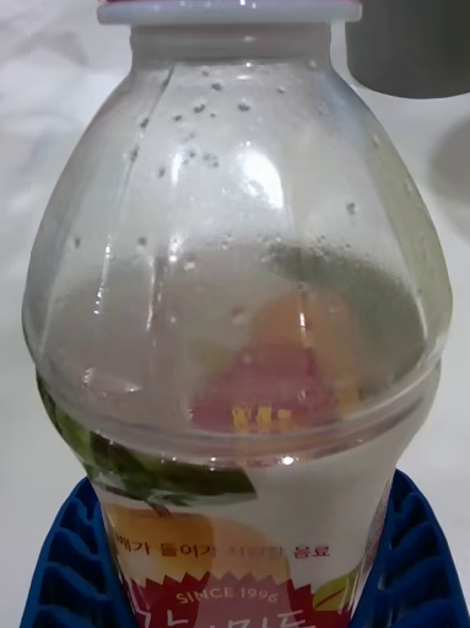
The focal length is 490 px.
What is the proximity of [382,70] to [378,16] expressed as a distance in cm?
4.9

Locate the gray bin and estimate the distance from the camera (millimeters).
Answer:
(443, 5), 379 millimeters

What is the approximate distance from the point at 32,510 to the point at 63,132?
0.392 m

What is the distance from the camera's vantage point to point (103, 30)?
25.84 inches

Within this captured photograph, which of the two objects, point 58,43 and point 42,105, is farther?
point 58,43

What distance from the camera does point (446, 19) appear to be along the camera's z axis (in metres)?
0.388

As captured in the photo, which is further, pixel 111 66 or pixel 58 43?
pixel 58 43

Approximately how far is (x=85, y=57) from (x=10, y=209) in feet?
0.970

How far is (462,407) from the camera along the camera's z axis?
10.47 inches

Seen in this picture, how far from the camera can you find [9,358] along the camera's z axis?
0.328m

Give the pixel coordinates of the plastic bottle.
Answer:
(239,323)

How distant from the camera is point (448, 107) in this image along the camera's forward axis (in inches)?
17.05

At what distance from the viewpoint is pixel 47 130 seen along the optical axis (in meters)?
0.511

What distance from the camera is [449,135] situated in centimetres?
40.8

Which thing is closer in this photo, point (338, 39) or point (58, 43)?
point (338, 39)

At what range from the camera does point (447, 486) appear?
9.55 inches

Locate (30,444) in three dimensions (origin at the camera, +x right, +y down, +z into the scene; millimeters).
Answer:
(-122, 77, 287)

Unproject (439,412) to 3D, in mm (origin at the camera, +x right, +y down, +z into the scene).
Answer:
(114, 55, 266)

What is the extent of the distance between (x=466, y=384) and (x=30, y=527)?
0.832 ft
